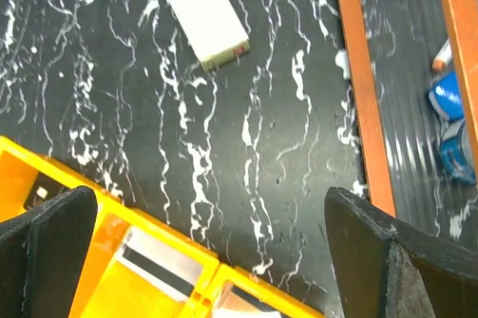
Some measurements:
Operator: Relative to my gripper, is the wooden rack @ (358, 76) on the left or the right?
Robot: Right.
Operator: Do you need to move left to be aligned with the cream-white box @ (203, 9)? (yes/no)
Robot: Yes.
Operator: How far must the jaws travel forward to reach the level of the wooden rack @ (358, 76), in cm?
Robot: 23 cm.
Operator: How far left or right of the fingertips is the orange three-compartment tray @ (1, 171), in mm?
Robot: Left 212 mm.
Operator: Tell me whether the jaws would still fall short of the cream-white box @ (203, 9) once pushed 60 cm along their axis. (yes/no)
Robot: No.
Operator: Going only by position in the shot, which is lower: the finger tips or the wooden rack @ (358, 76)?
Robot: The finger tips.
